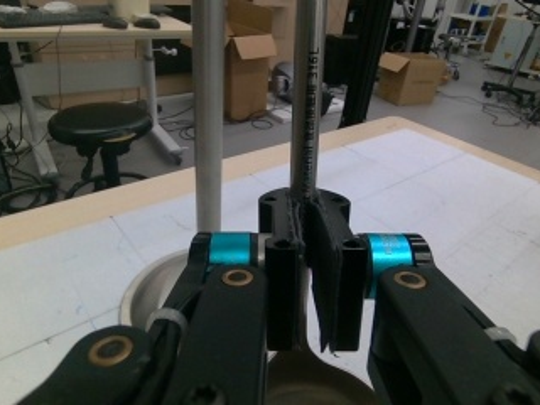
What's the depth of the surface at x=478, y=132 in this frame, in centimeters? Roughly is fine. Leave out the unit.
283

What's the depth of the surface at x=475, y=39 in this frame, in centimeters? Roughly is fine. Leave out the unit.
460

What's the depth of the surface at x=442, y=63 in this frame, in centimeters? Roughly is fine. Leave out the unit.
314

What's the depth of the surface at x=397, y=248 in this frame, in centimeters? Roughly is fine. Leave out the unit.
8

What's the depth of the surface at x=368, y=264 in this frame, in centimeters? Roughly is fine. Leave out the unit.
8

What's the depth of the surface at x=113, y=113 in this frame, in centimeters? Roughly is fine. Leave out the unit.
119

